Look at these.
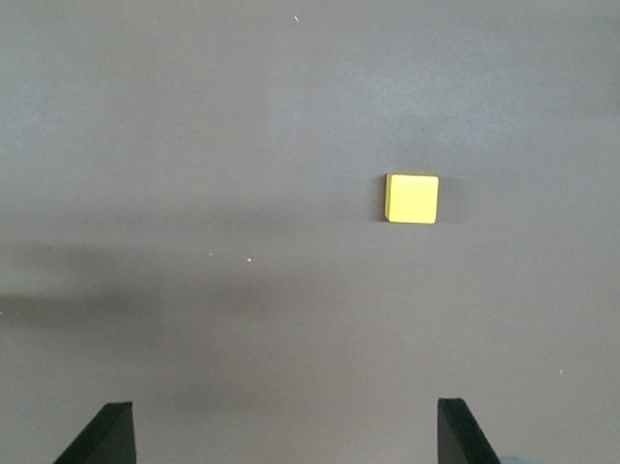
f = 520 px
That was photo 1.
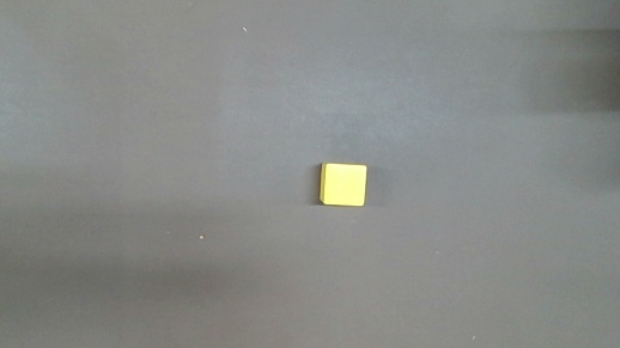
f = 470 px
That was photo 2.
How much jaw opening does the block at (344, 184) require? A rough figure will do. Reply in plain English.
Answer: I'd estimate 2 in.
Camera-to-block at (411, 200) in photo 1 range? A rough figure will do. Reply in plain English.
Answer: I'd say 21 in.
